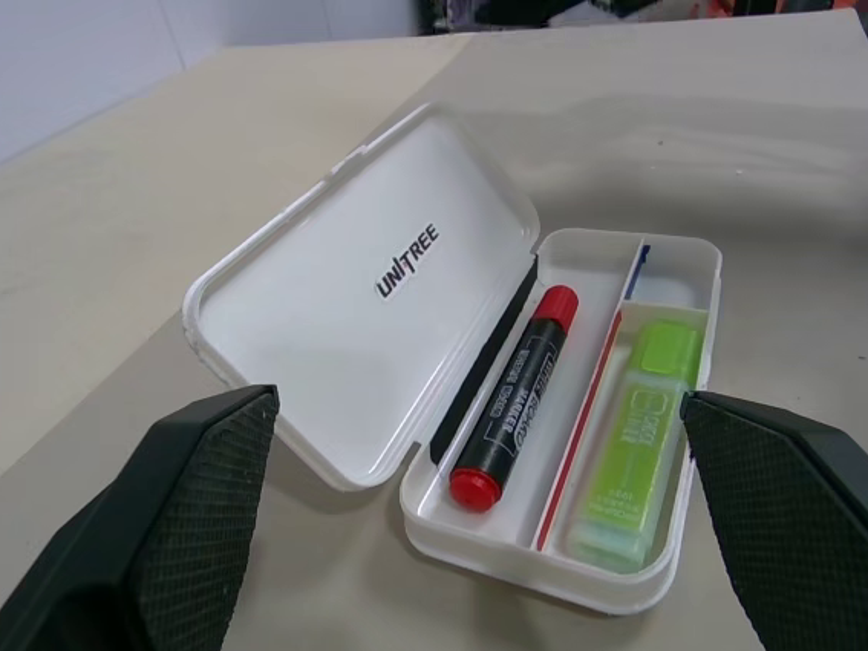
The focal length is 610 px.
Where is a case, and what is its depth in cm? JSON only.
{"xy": [383, 299], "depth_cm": 22.2}
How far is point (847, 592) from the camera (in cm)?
6.3
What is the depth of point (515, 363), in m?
0.240
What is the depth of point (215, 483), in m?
0.076
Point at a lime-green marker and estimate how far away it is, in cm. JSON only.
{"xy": [614, 524], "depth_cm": 18.2}
